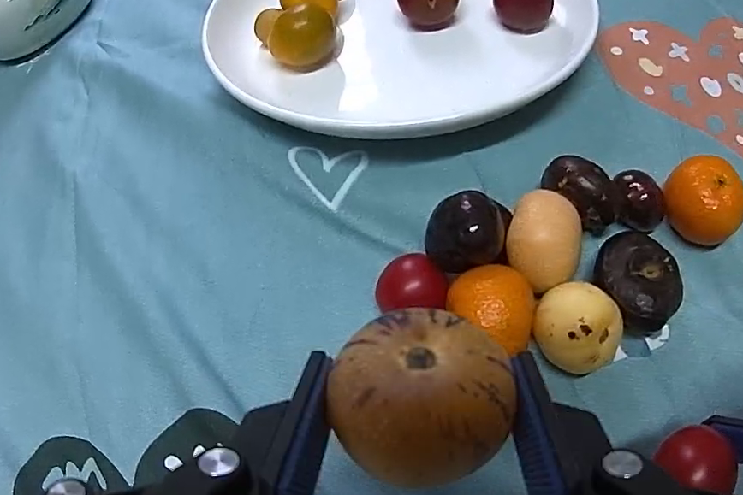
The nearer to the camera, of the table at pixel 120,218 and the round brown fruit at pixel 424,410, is the round brown fruit.
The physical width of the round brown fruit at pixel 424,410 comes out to 4 cm.
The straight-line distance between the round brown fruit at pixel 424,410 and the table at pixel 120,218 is 24 cm.
